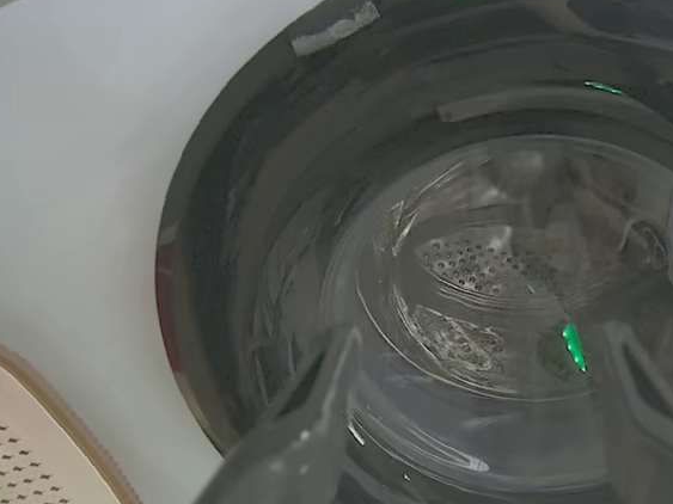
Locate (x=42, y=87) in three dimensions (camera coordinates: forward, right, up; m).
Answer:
(0.414, -0.175, 0.099)

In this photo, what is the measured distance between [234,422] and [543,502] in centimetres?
25.6

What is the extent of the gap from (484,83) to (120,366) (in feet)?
1.230

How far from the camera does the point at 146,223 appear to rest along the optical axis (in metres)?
0.440

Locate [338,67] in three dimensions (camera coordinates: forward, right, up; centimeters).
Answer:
(31.9, 0.2, 9.5)

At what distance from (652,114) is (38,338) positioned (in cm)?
48.9

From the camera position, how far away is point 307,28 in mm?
310

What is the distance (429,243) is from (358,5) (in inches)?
7.02

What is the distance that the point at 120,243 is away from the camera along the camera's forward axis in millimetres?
455

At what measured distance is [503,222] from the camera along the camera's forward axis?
0.404 meters

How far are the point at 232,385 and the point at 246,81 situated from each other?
22.1cm

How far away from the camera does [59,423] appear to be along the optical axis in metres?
0.481

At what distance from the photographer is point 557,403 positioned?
1.540 feet

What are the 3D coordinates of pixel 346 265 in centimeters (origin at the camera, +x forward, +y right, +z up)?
(42.2, 0.7, -1.0)

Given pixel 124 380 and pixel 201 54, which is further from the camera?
pixel 124 380

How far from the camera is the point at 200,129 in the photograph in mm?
360

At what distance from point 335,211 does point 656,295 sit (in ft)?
0.774

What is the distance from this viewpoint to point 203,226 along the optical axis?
39.0 centimetres

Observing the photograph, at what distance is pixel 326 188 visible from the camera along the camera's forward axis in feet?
1.220

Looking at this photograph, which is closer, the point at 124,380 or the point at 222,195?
the point at 222,195
